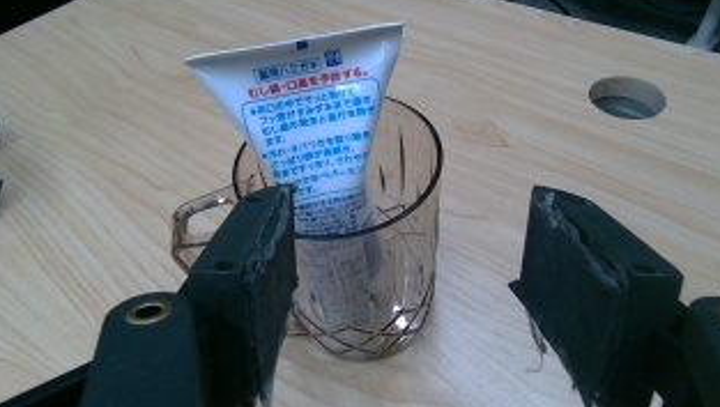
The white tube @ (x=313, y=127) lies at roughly 0.15 m from the camera.
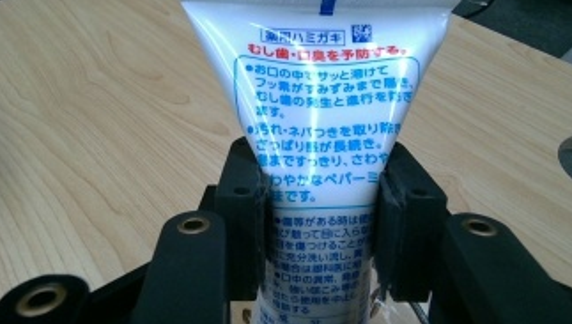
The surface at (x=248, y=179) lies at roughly 0.08 m from the camera.
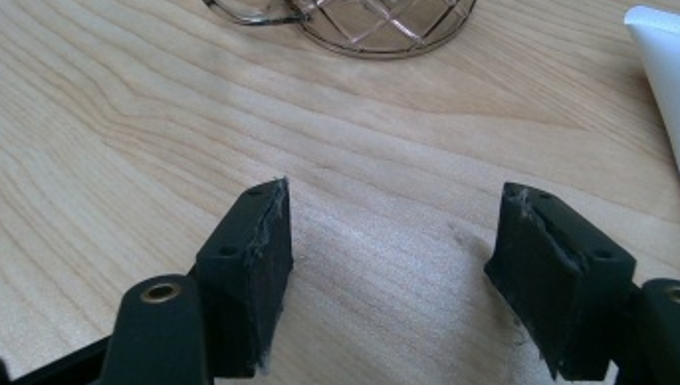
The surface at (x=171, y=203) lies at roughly 0.12 m from the camera.
